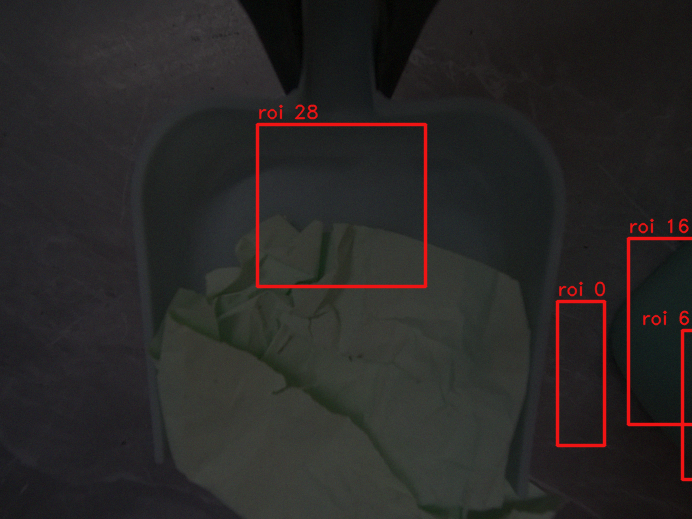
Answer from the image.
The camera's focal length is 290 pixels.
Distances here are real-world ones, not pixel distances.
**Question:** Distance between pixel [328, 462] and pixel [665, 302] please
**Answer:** 10.1 inches

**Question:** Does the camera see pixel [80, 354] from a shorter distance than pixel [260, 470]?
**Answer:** No

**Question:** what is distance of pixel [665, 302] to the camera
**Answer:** 8.1 inches

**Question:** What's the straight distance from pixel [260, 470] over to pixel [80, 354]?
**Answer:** 7.3 inches

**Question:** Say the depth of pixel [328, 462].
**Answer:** 3.7 inches

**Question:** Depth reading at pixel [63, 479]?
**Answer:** 8.4 inches

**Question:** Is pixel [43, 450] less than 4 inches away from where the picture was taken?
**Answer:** No

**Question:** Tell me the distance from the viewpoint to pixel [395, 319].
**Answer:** 3.8 inches

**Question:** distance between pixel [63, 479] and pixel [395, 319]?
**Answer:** 11.5 inches

